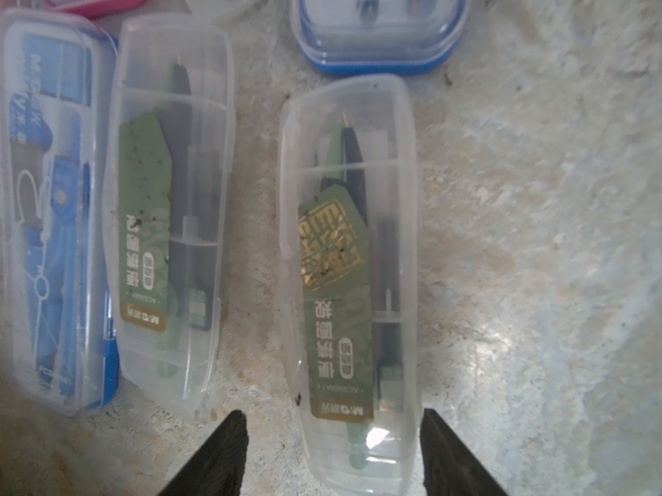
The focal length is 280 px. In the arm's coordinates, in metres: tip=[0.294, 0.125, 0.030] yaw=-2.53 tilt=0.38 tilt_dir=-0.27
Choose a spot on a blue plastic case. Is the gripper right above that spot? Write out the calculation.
Blue plastic case: at (356, 36)
Where the gripper would land: (344, 382)
Gap right in the picture ≈ 0.005 m
Gap up in the picture ≈ 0.112 m
Picture right, in the arm's axes = (cos(yaw), sin(yaw)) = (cos(-2.53), sin(-2.53)) = (-0.819, -0.574)
Picture up, in the arm's axes = (-sin(yaw), cos(yaw)) = (0.574, -0.819)
Move = gap right * picture right + gap up * picture up = 0.005 * (-0.819, -0.574) + 0.112 * (0.574, -0.819) = (0.060, -0.095) m
Goal = tip + move = (0.294, 0.125) + (0.060, -0.095) = (0.354, 0.030) m
Distance to move = sqrt(0.060^2 + (-0.095)^2) = 0.112 m
Lined up (within 0.02 m)? 0.112 >= 0.02, so no
